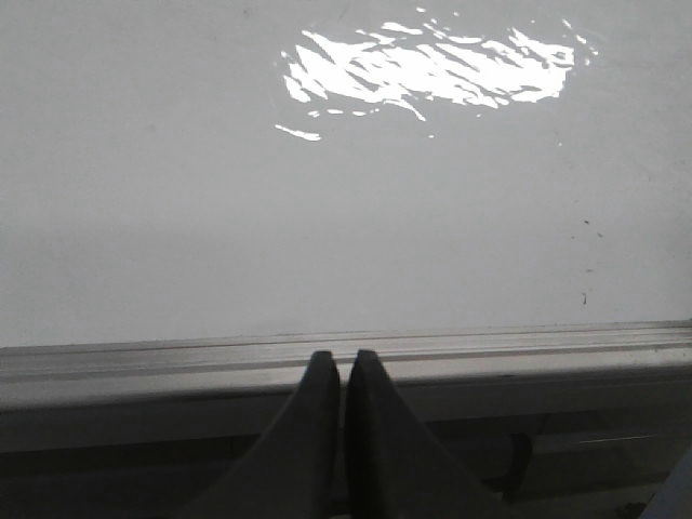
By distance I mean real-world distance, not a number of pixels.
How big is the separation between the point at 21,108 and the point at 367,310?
0.136 meters

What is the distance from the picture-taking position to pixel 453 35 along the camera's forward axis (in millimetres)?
222

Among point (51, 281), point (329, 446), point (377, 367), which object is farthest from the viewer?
point (51, 281)

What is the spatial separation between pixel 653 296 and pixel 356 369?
0.170 m

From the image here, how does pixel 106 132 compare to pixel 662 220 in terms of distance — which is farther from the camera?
pixel 662 220

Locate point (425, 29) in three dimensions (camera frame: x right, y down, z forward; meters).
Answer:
(0.032, -0.085, 0.219)

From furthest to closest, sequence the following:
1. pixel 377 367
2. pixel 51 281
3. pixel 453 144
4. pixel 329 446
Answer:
pixel 453 144
pixel 51 281
pixel 377 367
pixel 329 446

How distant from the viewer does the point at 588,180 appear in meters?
0.224

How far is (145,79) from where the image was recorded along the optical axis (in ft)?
0.621

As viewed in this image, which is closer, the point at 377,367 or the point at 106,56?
the point at 377,367

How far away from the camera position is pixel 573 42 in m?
0.233

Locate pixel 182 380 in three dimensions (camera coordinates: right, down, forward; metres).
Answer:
(-0.052, 0.045, 0.168)

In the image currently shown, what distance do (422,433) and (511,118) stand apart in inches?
6.73

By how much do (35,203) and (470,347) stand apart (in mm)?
158

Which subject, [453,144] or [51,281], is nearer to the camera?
[51,281]

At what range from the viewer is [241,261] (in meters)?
0.189

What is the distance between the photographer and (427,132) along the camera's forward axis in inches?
8.37

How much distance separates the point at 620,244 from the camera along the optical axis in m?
0.221

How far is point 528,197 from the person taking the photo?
217mm

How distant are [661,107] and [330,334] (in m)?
0.178

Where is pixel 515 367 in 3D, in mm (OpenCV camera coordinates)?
(60, 46, 191)

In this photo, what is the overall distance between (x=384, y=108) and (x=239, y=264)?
0.273ft

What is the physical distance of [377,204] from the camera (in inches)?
7.99
